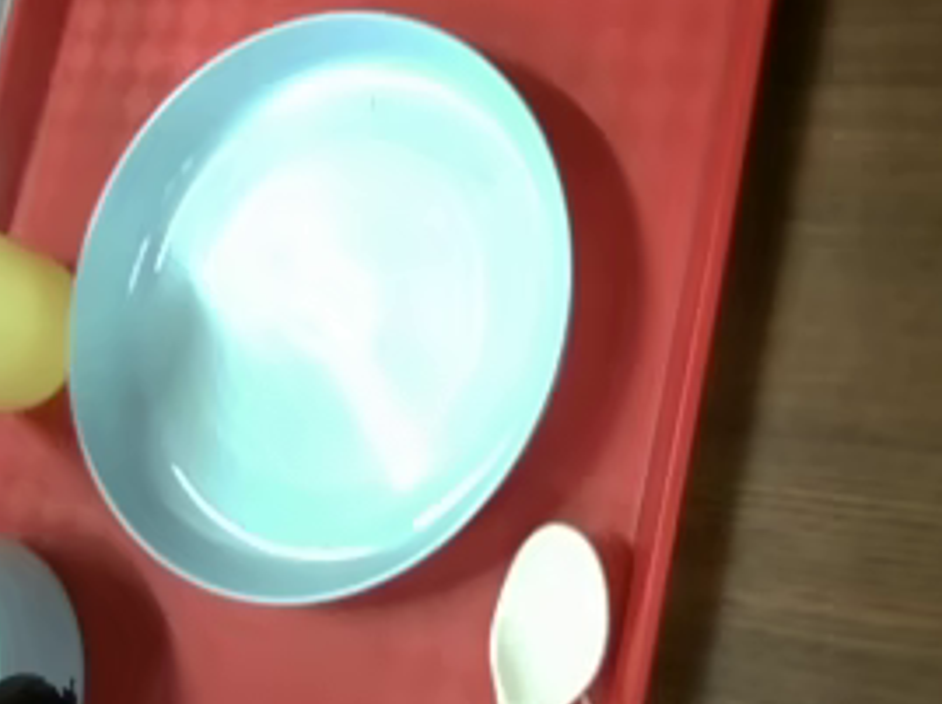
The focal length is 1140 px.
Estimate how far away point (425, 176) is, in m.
0.361
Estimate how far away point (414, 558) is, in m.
0.317
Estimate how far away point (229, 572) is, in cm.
34.6
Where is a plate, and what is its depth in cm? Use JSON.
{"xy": [323, 253], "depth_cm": 37.1}
